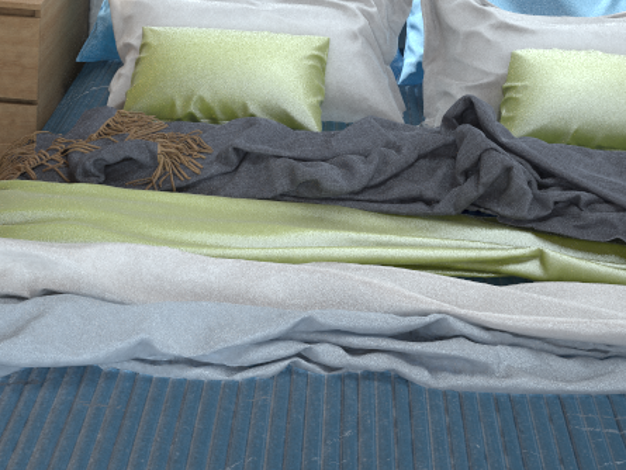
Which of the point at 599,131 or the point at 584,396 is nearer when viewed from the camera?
the point at 584,396

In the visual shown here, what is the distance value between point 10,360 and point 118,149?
70cm

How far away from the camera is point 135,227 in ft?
7.44

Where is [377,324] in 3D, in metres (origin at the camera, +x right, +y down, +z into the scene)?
(0.10, 0.14, 2.05)

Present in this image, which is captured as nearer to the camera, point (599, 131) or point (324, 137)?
point (324, 137)

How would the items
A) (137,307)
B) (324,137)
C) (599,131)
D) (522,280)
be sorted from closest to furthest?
(137,307) < (522,280) < (324,137) < (599,131)

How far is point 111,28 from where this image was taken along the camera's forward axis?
3278 mm

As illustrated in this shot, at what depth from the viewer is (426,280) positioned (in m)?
2.22

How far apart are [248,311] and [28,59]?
50.5 inches

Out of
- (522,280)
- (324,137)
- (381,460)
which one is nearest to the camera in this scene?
(381,460)

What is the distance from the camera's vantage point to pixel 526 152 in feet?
8.12

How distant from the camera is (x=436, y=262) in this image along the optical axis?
2280 mm

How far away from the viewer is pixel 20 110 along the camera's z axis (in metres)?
3.13

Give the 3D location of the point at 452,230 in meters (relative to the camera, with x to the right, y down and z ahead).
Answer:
(0.26, -0.01, 2.38)

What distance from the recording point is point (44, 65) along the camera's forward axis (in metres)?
3.15

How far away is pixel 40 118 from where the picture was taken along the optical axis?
3181 millimetres

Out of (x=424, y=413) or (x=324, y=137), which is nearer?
(x=424, y=413)

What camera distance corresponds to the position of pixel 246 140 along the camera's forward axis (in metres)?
2.53

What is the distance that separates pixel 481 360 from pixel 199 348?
1.47 ft

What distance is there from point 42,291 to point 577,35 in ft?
5.11

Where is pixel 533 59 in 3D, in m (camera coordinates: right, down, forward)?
(0.54, -0.42, 2.96)

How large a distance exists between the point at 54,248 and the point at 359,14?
1.26 metres

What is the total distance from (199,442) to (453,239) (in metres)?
0.67
